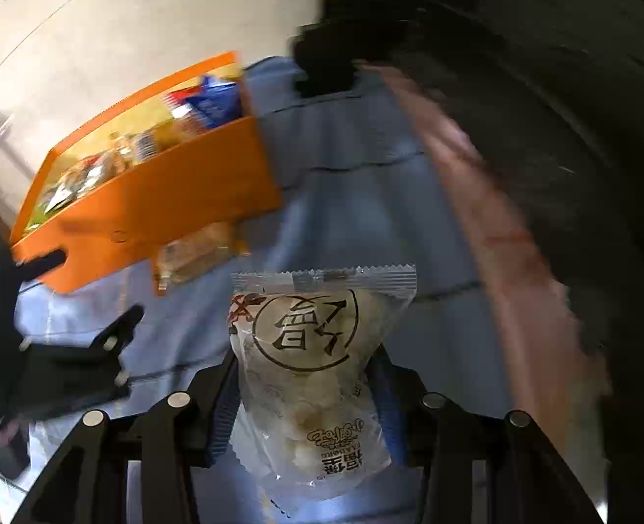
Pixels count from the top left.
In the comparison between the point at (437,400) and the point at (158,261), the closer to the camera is the point at (437,400).
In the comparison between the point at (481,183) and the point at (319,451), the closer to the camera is the point at (319,451).
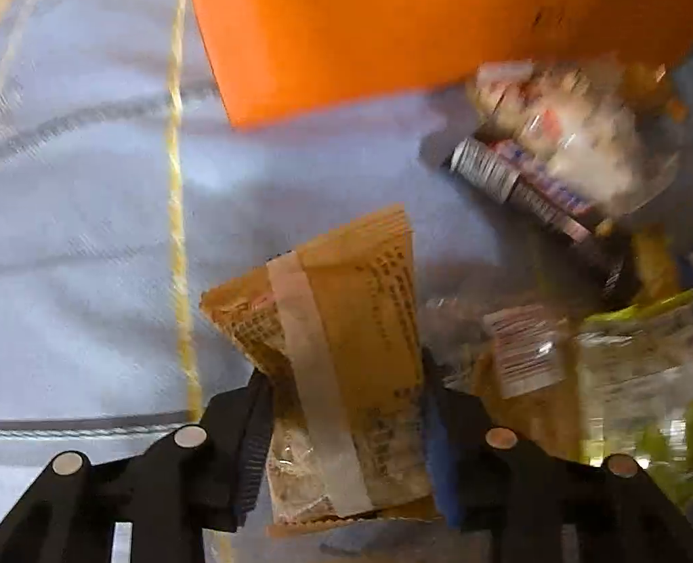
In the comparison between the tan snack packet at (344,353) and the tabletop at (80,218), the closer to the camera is the tan snack packet.
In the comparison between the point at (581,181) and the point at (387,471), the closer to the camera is the point at (387,471).
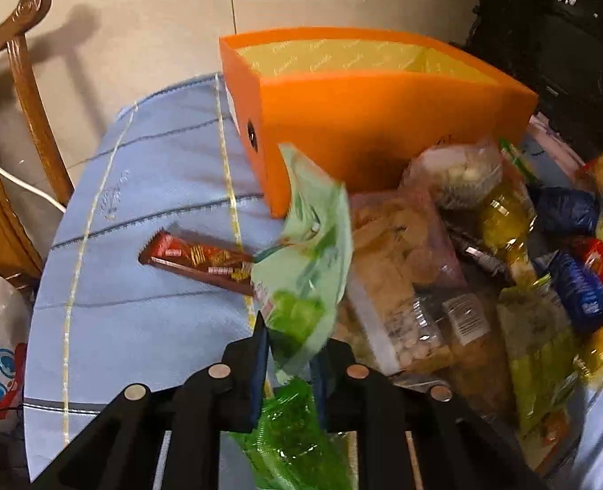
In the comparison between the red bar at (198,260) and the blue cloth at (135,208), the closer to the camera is the red bar.
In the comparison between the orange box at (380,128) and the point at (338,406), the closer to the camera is the point at (338,406).
